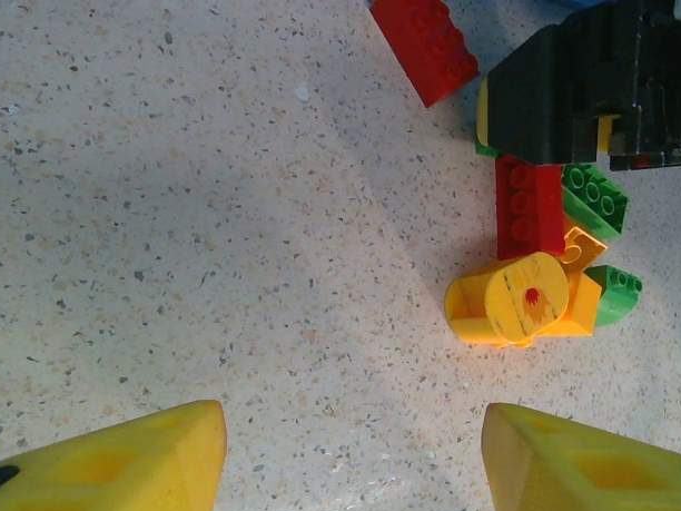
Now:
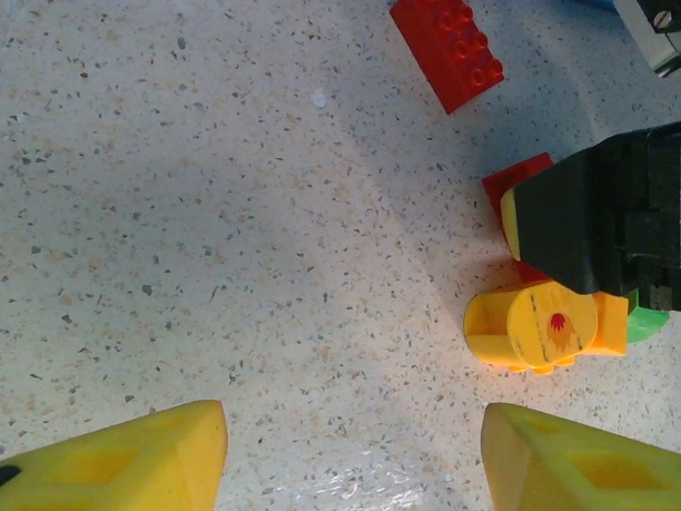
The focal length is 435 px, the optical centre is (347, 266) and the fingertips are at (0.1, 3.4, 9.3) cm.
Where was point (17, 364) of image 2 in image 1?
[13, 347]
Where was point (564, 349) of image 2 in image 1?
[541, 320]
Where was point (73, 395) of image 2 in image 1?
[69, 377]
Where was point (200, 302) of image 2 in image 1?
[191, 287]
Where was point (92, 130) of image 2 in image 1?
[83, 122]
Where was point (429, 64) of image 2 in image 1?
[407, 60]
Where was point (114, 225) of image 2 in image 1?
[105, 213]
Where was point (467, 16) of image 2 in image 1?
[444, 13]
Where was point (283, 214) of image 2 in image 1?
[269, 203]
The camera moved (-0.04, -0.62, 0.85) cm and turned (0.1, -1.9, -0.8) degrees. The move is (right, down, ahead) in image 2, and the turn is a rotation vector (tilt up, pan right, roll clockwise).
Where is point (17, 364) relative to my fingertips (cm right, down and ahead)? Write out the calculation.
Match in image 1: (13, 347)
Lens distortion: small
With the camera's turn undone = (13, 347) rotated by (-0.1, 1.9, 0.8) degrees = (34, 341)
Disparity in y = 341 - 364 = -23 px
Pixels from centre = 341 - 266 = 75 px
Depth = (focal length * move down - pixels from centre * move ahead) / disparity = (435 * (-0.62) - 75 * 0.85) / (-23) = (-269.7 - 63.75) / (-23) = -333.45 / (-23) = 14.5 cm
Right of the camera ≈ -11.2 cm
Down from the camera ≈ 3.3 cm
From the fingertips = (right, down, depth) - fingertips = (-11.2, 3.3, 14.5) - (0.1, 3.4, 9.3) = (-11.3, -0.1, 5.2) cm
Between the fingers? no
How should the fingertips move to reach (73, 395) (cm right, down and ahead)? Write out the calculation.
Match in image 1: (69, 377)
Lens distortion: small
With the camera's turn undone = (69, 377) rotated by (-0.1, 1.9, 0.8) degrees = (87, 372)
Disparity in y = 372 - 395 = -23 px
Pixels from centre = 372 - 266 = 106 px
Depth = (focal length * move down - pixels from centre * move ahead) / disparity = (435 * (-0.62) - 106 * 0.85) / (-23) = (-269.7 - 90.1) / (-23) = -359.8 / (-23) = 15.6 cm
Right of the camera = (x - centre x) * depth / focal length = (73 - 347) * 15.6 / 435 = -9.8 cm
Down from the camera = (y - centre y) * depth / focal length = (395 - 266) * 15.6 / 435 = 4.6 cm
From the fingertips = (right, down, depth) - fingertips = (-9.8, 4.6, 15.6) - (0.1, 3.4, 9.3) = (-9.9, 1.2, 6.3) cm
Between the fingers? no
